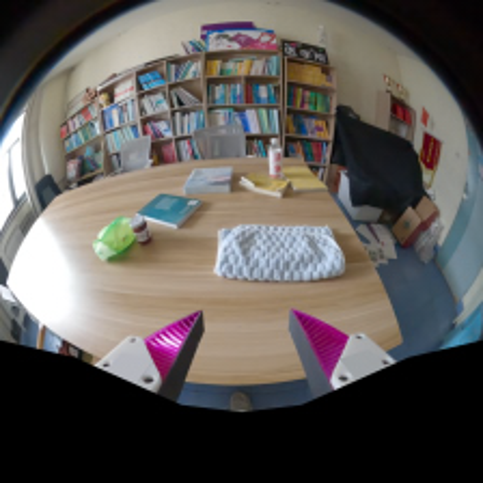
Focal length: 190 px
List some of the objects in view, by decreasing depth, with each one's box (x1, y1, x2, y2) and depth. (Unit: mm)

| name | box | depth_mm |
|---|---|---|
| gray chair | [121, 136, 151, 172] | 1811 |
| cardboard box | [339, 170, 382, 222] | 1751 |
| wooden bookshelf | [60, 97, 106, 183] | 1699 |
| black cloth | [332, 106, 425, 213] | 1538 |
| gray chair | [194, 123, 246, 160] | 1513 |
| yellow book | [282, 166, 328, 192] | 884 |
| gray book | [183, 166, 233, 194] | 855 |
| yellow book | [239, 172, 289, 198] | 846 |
| white bottle | [267, 138, 282, 179] | 811 |
| teal book | [138, 194, 201, 229] | 711 |
| small brown bottle | [129, 213, 151, 246] | 543 |
| green plastic bag | [93, 216, 136, 261] | 528 |

